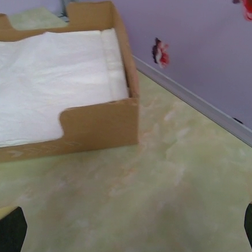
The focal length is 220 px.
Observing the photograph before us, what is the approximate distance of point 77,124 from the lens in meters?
0.176

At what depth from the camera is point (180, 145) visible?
20.9 centimetres

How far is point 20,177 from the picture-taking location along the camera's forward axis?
0.191 meters

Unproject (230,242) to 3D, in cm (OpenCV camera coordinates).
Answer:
(7.3, 8.1, 15.2)

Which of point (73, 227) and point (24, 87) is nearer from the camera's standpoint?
point (73, 227)

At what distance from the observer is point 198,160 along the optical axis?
0.648ft

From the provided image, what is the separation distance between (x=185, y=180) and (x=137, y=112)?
0.069 m

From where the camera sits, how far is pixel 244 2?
0.216 m

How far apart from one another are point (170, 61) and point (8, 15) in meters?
0.315

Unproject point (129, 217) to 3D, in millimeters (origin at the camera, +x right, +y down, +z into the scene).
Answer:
(2, 68, 166)

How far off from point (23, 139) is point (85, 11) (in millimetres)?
213

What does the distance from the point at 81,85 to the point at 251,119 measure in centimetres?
20.4

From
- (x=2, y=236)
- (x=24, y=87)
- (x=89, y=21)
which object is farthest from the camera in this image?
(x=89, y=21)

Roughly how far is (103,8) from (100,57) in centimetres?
8.8

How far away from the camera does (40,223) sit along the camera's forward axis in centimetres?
16.4

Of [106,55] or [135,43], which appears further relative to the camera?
[135,43]

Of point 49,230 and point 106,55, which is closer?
point 49,230

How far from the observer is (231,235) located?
15.5 cm

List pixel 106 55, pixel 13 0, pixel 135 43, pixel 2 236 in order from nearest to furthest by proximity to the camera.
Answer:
1. pixel 2 236
2. pixel 106 55
3. pixel 135 43
4. pixel 13 0

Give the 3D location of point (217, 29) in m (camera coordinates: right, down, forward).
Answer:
(0.104, -0.110, 0.251)

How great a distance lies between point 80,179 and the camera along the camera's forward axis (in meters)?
0.188

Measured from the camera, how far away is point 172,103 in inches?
9.75

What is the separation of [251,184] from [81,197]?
5.47 inches
